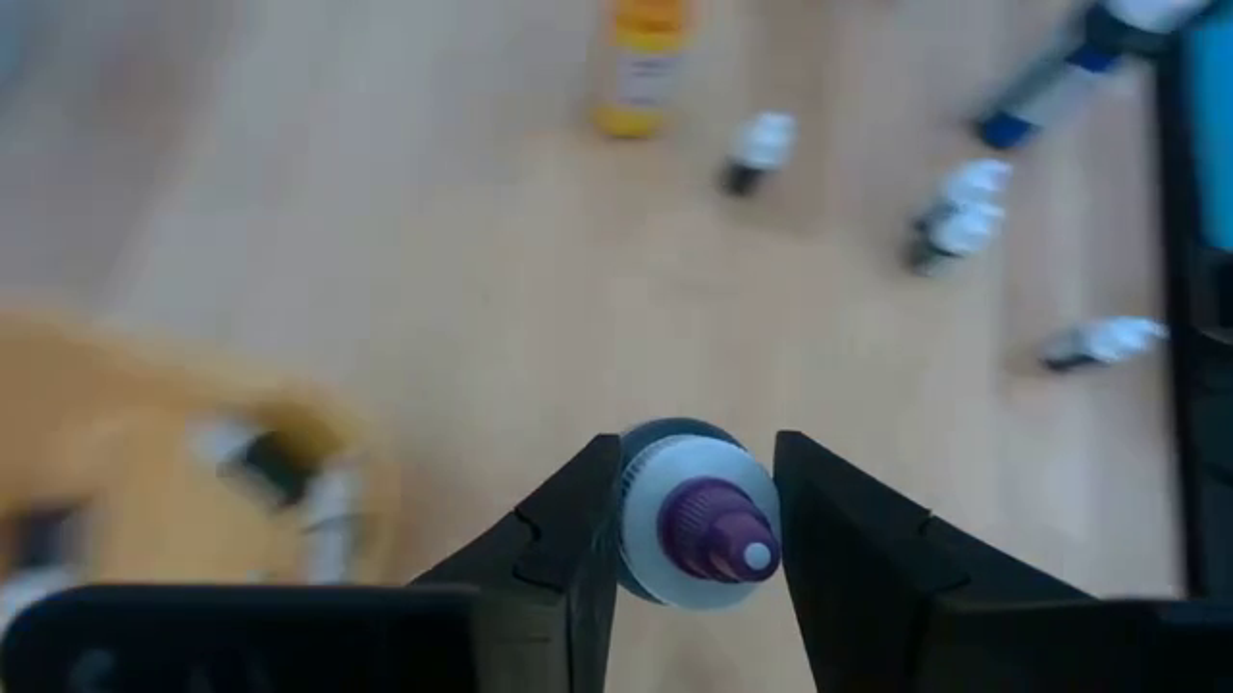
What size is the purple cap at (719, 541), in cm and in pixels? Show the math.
Real span: about 1.4 cm
Opposite edges: (719, 480), (719, 580)
Apparent span = 580 - 480 = 100 px
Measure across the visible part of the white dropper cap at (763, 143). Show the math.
Real span: about 2.5 cm
Opposite edges: (757, 169), (773, 111)
Apparent span = sqrt((773 - 757)^2 + (169 - 111)^2) = 60 px
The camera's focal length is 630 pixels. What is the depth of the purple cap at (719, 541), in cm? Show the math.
Depth = focal length * real span / apparent span = 630 * 1.4 / 100 = 8.8 cm
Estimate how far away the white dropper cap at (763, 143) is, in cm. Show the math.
Depth = focal length * real span / apparent span = 630 * 2.5 / 60 = 26.2 cm
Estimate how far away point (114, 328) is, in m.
0.24
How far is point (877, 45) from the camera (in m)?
0.35
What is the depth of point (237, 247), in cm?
25.6
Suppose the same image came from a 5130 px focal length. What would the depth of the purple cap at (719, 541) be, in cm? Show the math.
Depth = focal length * real span / apparent span = 5130 * 1.4 / 100 = 71.8 cm
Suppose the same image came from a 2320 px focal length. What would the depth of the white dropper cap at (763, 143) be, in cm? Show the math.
Depth = focal length * real span / apparent span = 2320 * 2.5 / 60 = 96.7 cm
